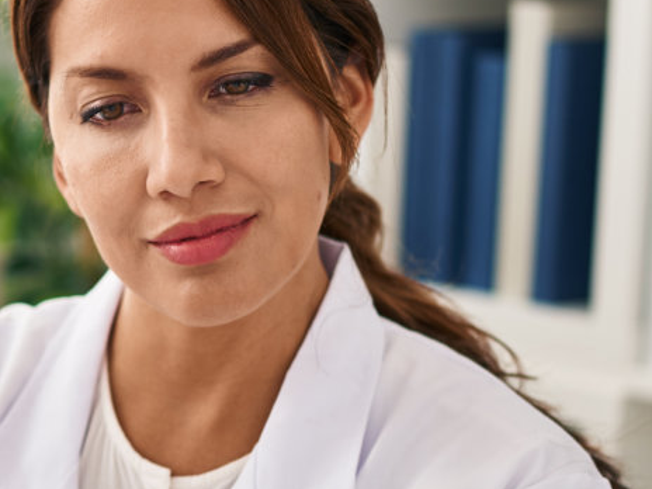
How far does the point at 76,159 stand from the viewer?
44.5 inches

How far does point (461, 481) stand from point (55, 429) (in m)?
0.26

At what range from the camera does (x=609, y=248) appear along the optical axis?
1.94m

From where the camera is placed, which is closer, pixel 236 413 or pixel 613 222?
pixel 236 413

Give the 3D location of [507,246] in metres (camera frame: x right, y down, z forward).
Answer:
(0.18, 0.00, 2.10)

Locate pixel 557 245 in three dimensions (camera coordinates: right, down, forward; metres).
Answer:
(0.22, 0.00, 2.07)

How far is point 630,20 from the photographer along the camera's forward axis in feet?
6.15

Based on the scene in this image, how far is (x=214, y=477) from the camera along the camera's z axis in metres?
1.21

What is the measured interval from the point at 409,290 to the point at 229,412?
17 centimetres

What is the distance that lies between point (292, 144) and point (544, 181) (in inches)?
37.9

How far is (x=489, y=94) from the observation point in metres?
2.08

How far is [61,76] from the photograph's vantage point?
113 centimetres

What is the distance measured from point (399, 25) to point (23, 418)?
101cm

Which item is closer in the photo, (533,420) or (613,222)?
(533,420)

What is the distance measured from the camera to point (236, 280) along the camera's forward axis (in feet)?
3.67

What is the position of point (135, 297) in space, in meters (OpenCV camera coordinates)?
(-0.12, 0.03, 1.28)

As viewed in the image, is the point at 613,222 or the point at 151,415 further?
the point at 613,222

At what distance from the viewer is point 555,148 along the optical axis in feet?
6.62

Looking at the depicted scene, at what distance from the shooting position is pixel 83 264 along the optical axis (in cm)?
253

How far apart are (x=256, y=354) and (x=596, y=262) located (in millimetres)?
784

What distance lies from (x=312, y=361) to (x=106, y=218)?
159 millimetres
